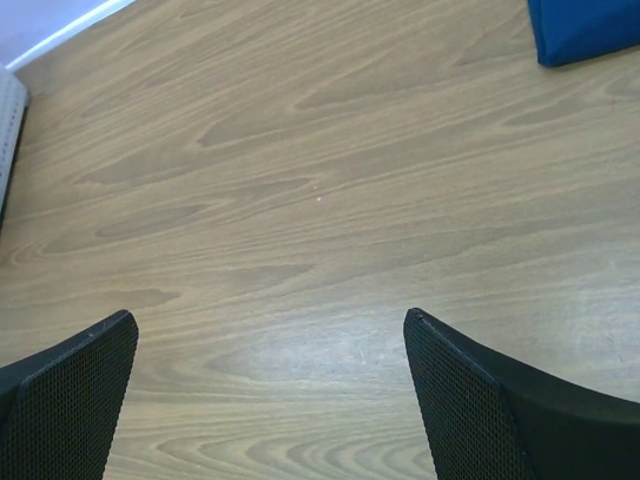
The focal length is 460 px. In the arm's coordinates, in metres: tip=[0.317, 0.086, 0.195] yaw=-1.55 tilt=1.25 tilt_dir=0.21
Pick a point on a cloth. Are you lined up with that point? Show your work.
Cloth: at (587, 15)
Spot straight below the gripper: (419, 367)
Offset right in the image ≈ 0.129 m
Offset up in the image ≈ 0.192 m
Image right, in the arm's axes = (cos(yaw), sin(yaw)) = (cos(-1.55), sin(-1.55)) = (0.021, -1.000)
Image up, in the arm's axes = (-sin(yaw), cos(yaw)) = (1.000, 0.021)
Move = offset right * image right + offset up * image up = 0.129 * (0.021, -1.000) + 0.192 * (1.000, 0.021) = (0.195, -0.125) m
Goal = tip + move = (0.317, 0.086) + (0.195, -0.125) = (0.512, -0.039) m
Distance to move = sqrt(0.195^2 + (-0.125)^2) = 0.232 m
Lined up (within 0.02 m)? 0.232 >= 0.02, so no
